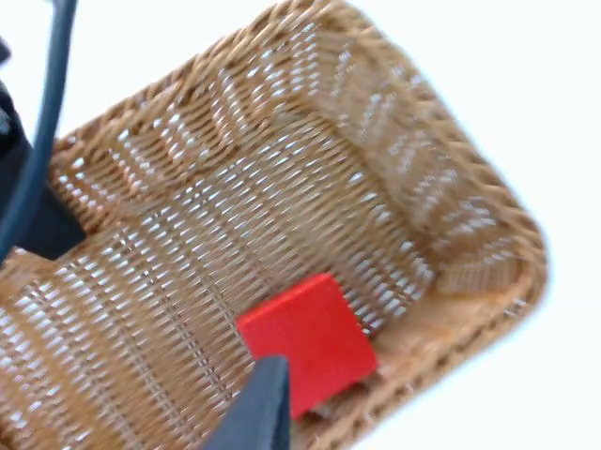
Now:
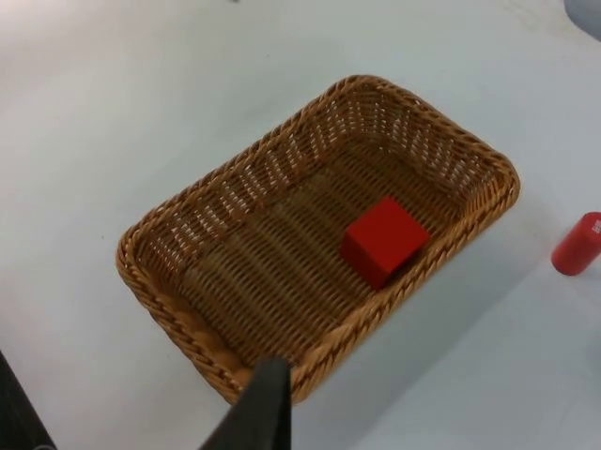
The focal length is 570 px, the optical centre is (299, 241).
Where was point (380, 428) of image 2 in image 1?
out of view
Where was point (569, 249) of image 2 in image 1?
out of view
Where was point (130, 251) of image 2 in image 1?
out of view
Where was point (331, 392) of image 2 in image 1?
out of view
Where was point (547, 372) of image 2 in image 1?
out of view
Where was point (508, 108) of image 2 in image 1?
out of view
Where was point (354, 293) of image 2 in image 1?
out of view
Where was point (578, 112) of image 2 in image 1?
out of view
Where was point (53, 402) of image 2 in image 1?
out of view
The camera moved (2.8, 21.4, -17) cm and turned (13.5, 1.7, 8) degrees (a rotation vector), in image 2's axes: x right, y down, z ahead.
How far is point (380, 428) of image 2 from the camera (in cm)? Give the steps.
In image 1: out of view, so can't triangulate
Estimated depth ≈ 43.0 cm
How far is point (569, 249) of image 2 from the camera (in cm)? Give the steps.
In image 1: out of view, so can't triangulate
Estimated depth ≈ 46.8 cm
